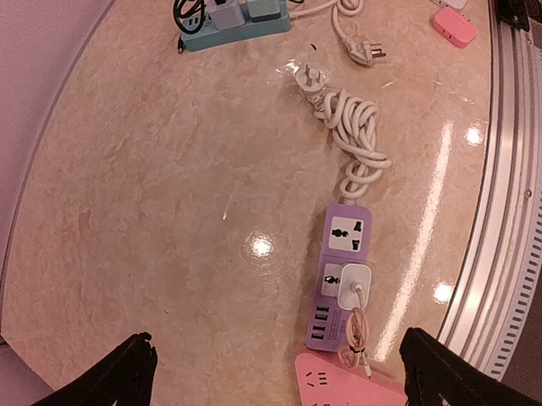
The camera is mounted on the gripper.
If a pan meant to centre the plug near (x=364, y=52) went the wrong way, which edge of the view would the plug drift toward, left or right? Right
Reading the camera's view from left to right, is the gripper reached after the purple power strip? No
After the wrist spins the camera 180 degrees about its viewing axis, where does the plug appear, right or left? Left
